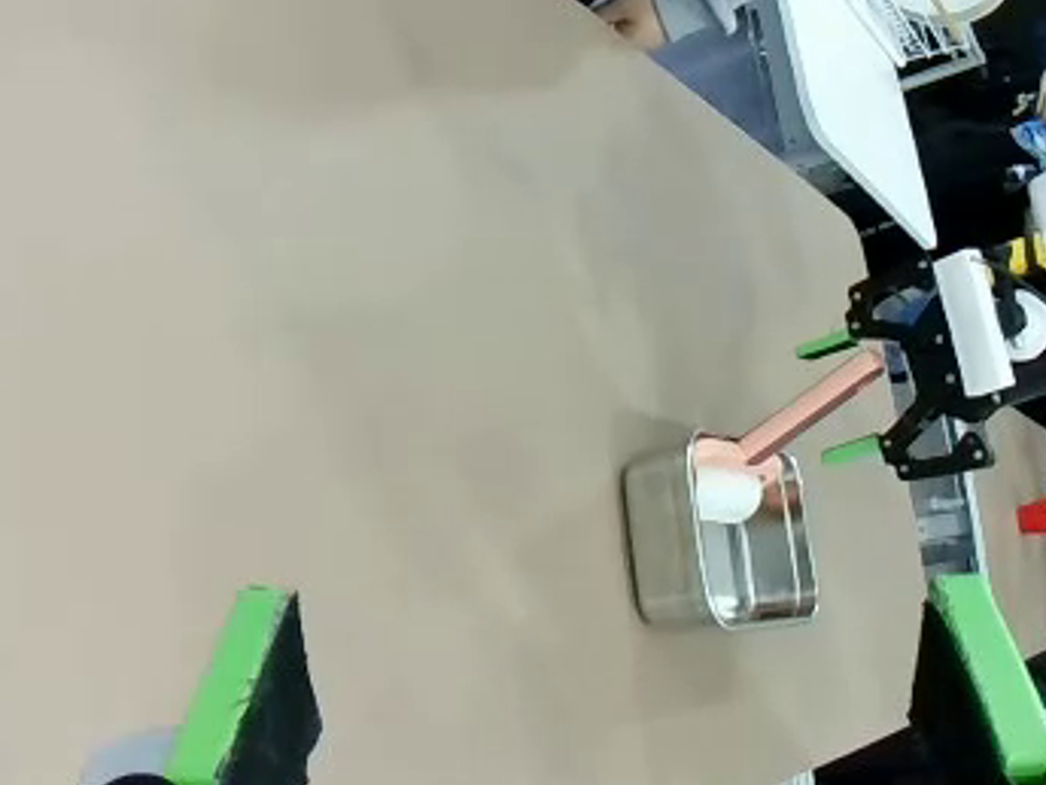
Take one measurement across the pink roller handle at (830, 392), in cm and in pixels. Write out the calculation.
Physical size: about 11.2 cm
Edges: (744, 456), (881, 355)
Size in pixels = sqrt((881 - 744)^2 + (456 - 355)^2) = 170 px
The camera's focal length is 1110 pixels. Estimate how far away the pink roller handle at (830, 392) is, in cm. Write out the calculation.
Distance from the camera = focal length * physical size / size in pixels = 1110 * 11.2 / 170 = 73.1 cm
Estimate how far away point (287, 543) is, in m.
0.442
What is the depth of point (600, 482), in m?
0.669
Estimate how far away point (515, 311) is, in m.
0.636
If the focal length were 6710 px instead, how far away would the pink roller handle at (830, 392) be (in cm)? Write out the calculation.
Distance from the camera = focal length * physical size / size in pixels = 6710 * 11.2 / 170 = 442.1 cm
